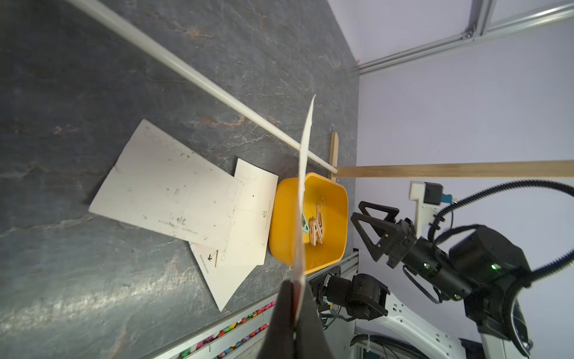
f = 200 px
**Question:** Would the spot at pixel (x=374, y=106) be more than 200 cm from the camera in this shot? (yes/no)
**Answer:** No.

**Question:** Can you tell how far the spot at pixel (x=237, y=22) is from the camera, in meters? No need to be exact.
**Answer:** Somewhere near 0.30 m.

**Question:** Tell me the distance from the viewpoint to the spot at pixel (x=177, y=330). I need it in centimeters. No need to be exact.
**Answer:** Its depth is about 23 cm.

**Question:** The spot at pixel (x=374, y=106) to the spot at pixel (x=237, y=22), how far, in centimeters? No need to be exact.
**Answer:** I'd say 68 cm.

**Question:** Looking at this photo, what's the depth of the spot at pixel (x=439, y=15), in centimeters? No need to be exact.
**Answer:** 63 cm from the camera.

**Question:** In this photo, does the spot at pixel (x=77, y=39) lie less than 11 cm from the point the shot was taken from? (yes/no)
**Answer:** No.

